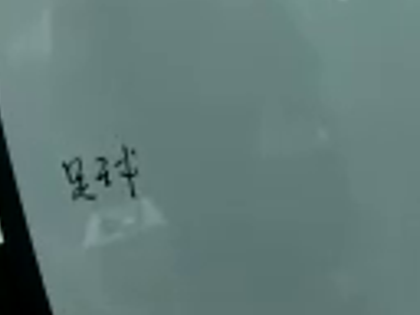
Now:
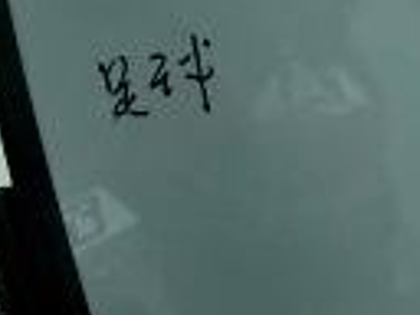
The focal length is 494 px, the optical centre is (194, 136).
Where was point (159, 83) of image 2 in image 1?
[102, 177]
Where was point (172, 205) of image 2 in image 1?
[111, 258]
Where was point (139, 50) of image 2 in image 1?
[89, 153]
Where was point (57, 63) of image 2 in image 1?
[34, 160]
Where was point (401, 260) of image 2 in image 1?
[259, 296]
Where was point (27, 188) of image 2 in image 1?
[14, 245]
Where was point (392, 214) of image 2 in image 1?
[251, 266]
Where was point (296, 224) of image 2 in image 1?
[190, 272]
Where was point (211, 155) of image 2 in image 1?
[136, 226]
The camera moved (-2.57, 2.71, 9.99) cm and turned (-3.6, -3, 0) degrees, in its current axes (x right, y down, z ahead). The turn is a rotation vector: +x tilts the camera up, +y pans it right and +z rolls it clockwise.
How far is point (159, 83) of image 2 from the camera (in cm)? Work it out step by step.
Match in image 1: (102, 177)
Lens distortion: small
Corrected for the turn = (102, 177) rotated by (3.6, 3, 0) degrees = (129, 146)
Shift in y = 146 - 83 = 63 px
Pixels from centre = 146 - 136 = 10 px
Depth = (focal length * move down - pixels from centre * move ahead) / shift = (494 * 2.71 - 10 * 9.99) / 63 = (1338.74 - 99.9) / 63 = 1238.84 / 63 = 19.7 cm
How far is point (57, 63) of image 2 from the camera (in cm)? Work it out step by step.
Match in image 1: (34, 160)
Lens distortion: small
Corrected for the turn = (34, 160) rotated by (3.6, 3, 0) degrees = (62, 129)
Shift in y = 129 - 63 = 66 px
Pixels from centre = 129 - 136 = -7 px
Depth = (focal length * move down - pixels from centre * move ahead) / shift = (494 * 2.71 - (-7) * 9.99) / 66 = (1338.74 - (-69.93)) / 66 = 1408.67 / 66 = 21.3 cm
